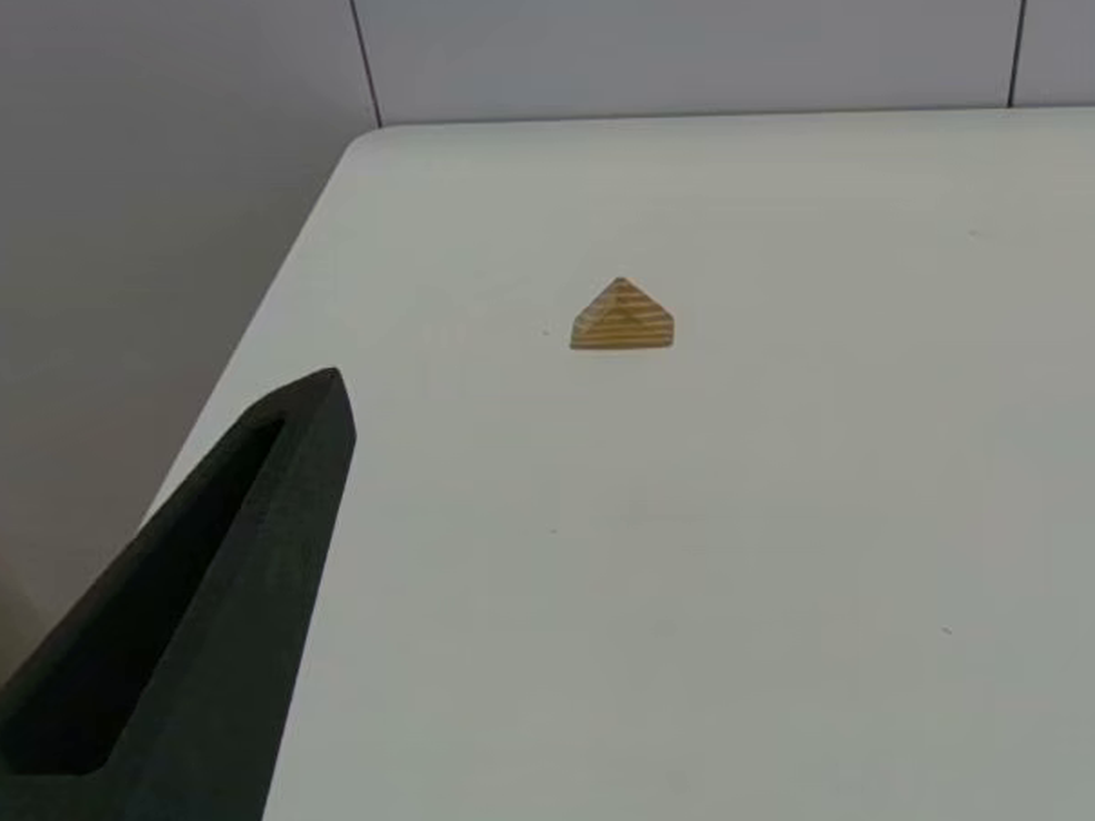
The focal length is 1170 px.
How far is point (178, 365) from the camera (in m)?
0.872
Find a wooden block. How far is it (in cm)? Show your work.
Location: (620, 325)
Edges: (579, 313), (669, 313)
Size in pixels = 669 - 579 = 90 px
True size ~ 4.3 cm
Depth = focal length * true size / size in pixels = 1170 * 4.3 / 90 = 55.9 cm
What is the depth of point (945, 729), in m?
0.382
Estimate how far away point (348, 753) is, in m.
0.380
